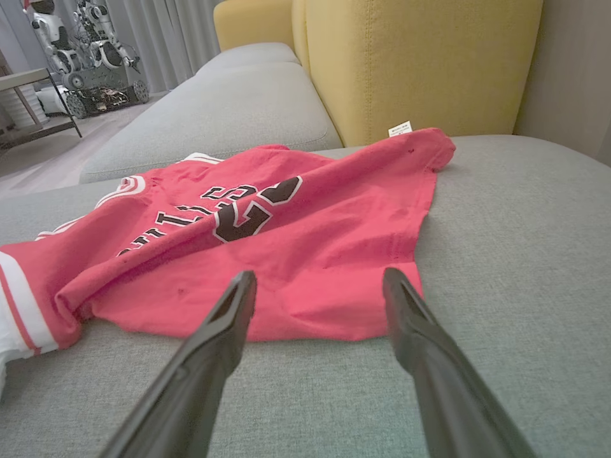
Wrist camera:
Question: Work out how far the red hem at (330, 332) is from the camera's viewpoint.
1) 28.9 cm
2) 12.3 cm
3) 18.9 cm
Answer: 3

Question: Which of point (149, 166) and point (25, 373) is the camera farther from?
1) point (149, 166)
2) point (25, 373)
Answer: 1

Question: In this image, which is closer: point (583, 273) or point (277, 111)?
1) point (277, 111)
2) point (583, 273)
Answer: 2

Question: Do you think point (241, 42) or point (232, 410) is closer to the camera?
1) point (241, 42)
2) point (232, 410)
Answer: 2

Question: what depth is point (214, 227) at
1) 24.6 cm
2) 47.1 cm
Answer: 1

